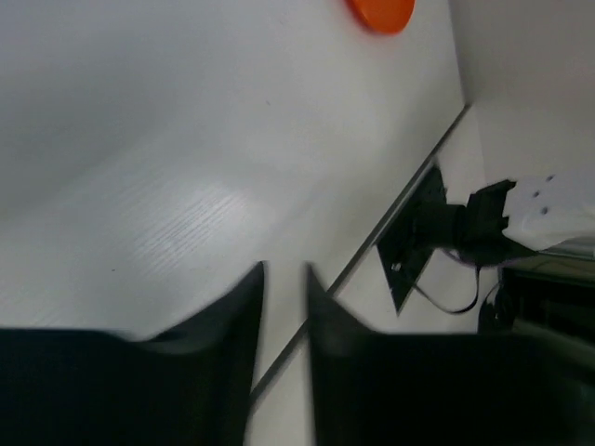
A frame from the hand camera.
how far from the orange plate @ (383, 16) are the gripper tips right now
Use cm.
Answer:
36 cm.
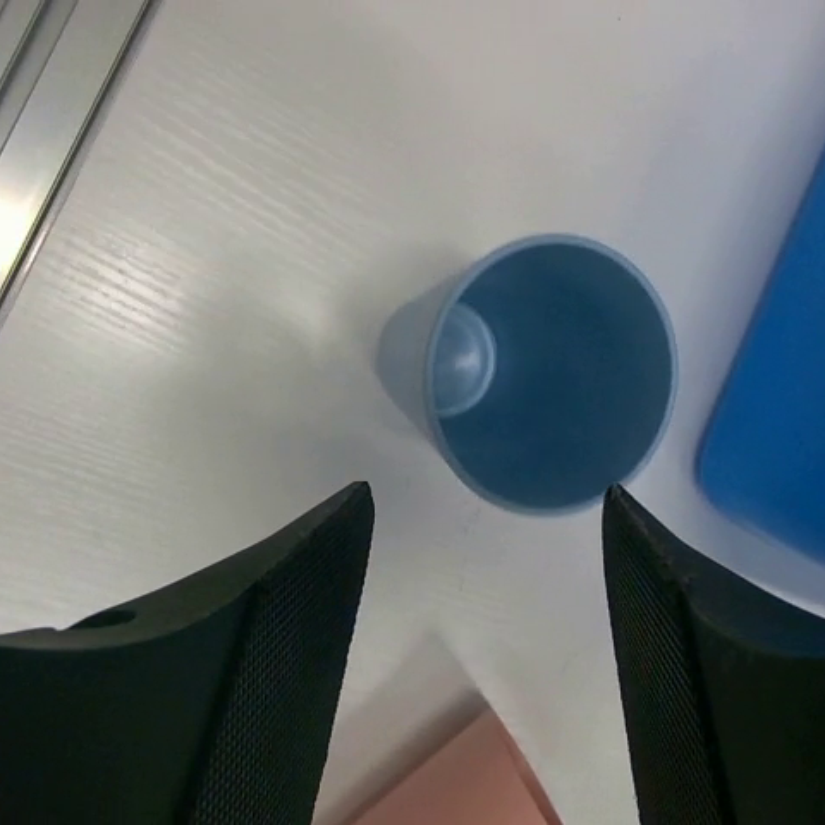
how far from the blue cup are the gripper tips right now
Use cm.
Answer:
15 cm.
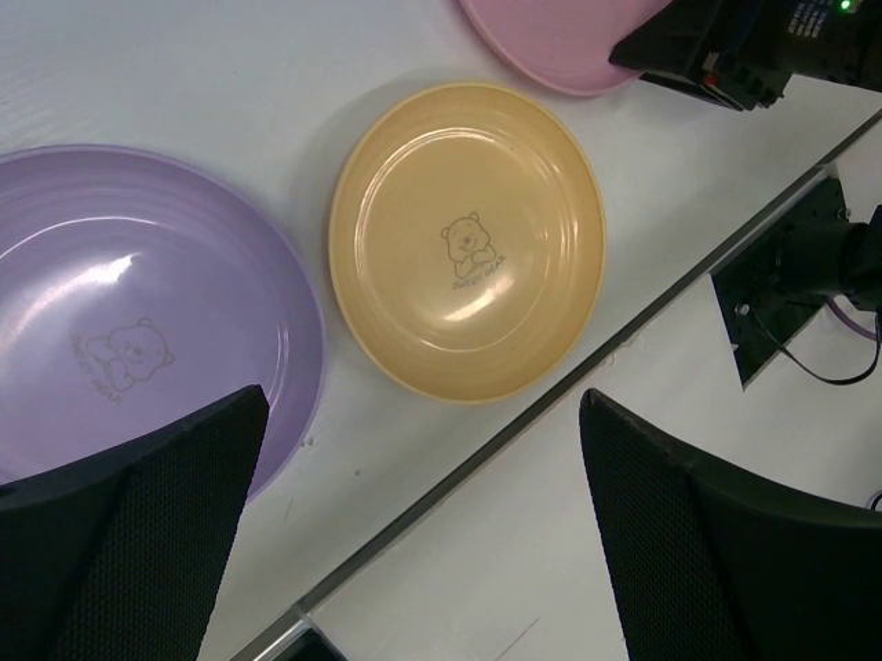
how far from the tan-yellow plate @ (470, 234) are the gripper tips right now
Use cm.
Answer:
23 cm.
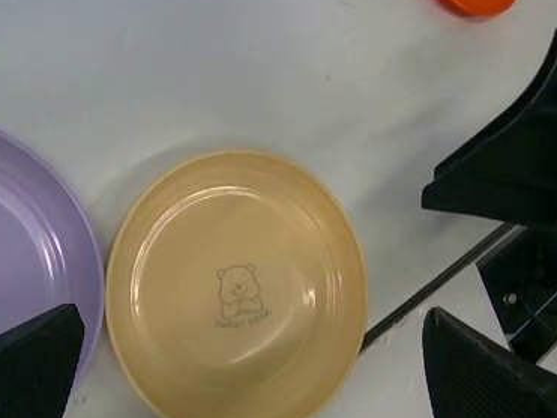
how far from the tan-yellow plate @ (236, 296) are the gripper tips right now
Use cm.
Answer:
27 cm.
